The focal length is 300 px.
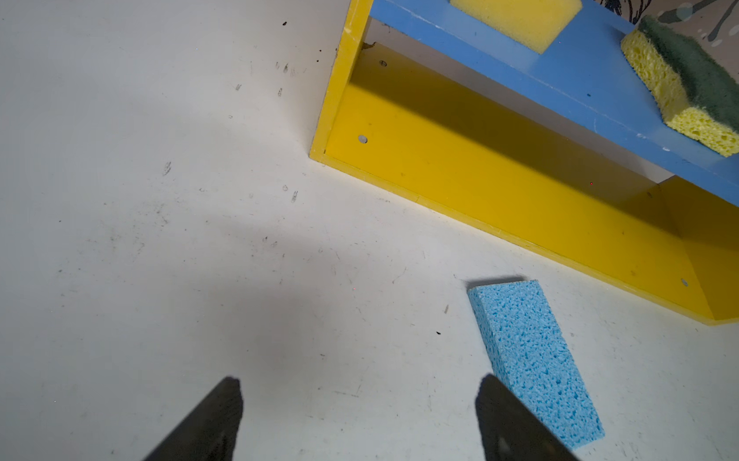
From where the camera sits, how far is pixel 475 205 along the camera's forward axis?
0.311 meters

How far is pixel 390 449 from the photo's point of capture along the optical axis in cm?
20.1

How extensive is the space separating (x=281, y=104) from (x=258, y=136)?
0.046 metres

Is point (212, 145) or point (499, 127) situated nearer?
point (212, 145)

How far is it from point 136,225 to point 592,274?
0.431 m

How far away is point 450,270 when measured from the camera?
0.919 ft

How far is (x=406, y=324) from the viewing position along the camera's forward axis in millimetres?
242

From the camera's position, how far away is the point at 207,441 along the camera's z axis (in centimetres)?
7.5

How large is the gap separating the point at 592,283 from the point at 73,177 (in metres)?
0.481

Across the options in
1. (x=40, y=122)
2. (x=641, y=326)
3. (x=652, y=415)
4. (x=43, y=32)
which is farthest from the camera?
(x=641, y=326)

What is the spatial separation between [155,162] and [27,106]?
0.095 meters

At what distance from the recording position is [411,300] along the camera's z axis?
25.3 cm

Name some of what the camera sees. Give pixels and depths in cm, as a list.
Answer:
- table (119, 190): 20.5 cm
- loose light-blue sponge (532, 358): 25.6 cm

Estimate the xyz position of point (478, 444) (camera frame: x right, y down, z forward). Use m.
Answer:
(0.078, 0.144, 0.224)

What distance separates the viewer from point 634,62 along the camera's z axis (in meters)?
0.251

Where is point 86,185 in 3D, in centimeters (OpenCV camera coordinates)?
(-19.8, -3.0, 19.9)

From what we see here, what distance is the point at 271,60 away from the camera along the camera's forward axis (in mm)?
313

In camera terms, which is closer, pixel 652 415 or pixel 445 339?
pixel 445 339
